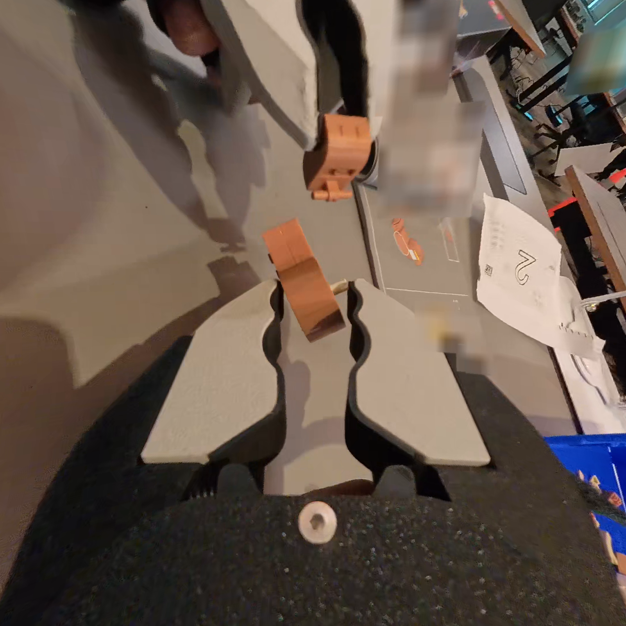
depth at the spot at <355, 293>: 11.6 cm
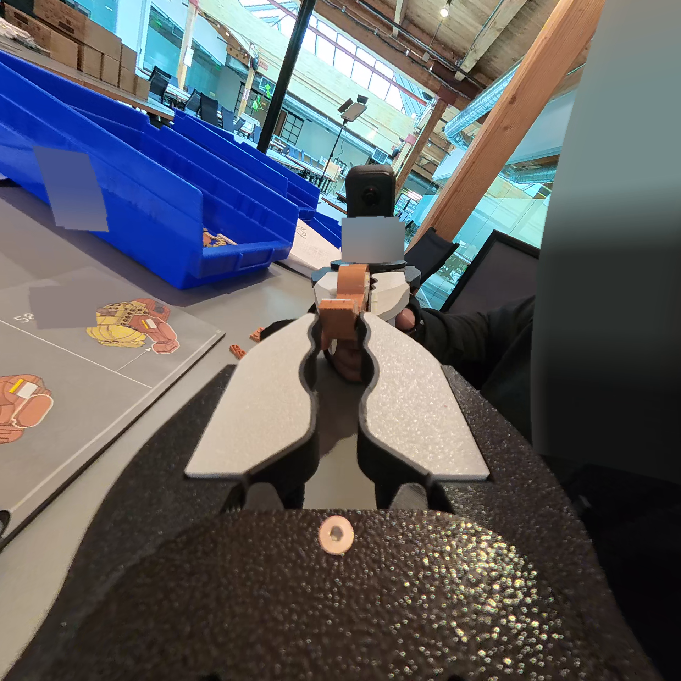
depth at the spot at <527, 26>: 330.5 cm
